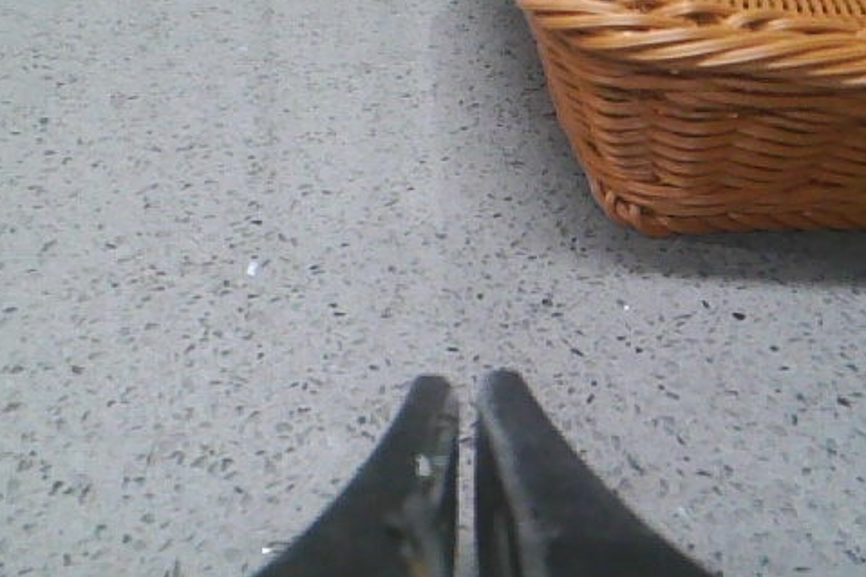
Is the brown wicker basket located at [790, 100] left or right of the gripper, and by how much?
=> Estimate: 0.068 m to the right.
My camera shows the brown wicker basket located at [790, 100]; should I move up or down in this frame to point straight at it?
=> Up, toward the brown wicker basket located at [790, 100].
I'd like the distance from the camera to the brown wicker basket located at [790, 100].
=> About 0.182 m.
